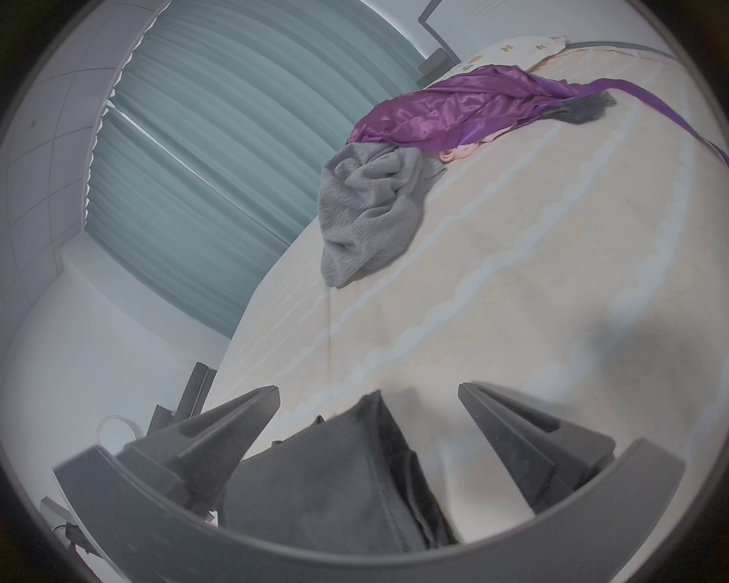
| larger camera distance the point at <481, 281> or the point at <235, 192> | The point at <235, 192>. |
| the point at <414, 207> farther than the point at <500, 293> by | 10.6 cm. |
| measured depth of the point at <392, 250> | 19.9 cm. |
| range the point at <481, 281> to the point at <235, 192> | 170.4 cm. |
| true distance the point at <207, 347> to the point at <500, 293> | 272.2 cm. |
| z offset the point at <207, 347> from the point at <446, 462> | 182.7 cm. |
